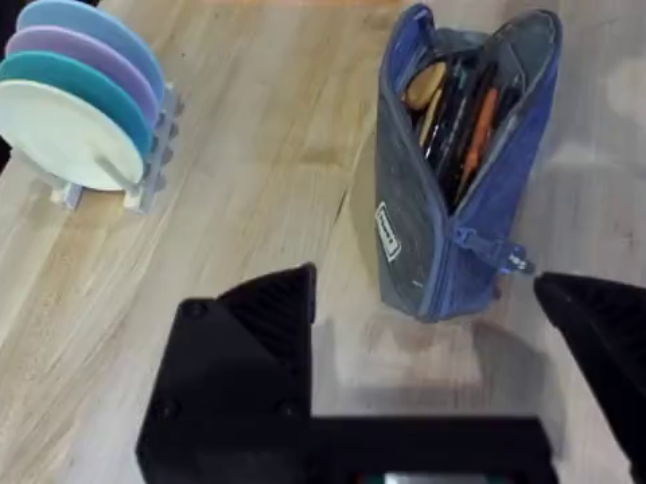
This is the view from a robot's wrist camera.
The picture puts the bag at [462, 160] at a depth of 36.2cm.
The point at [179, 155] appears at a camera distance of 43.2cm.
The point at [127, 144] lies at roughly 35.4cm from the camera.
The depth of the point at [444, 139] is 36.8cm.
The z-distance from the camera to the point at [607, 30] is 42.8cm.
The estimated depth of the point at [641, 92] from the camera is 40.1cm.
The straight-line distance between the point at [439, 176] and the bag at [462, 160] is 2.4cm.
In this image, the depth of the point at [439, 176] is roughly 35.4cm.
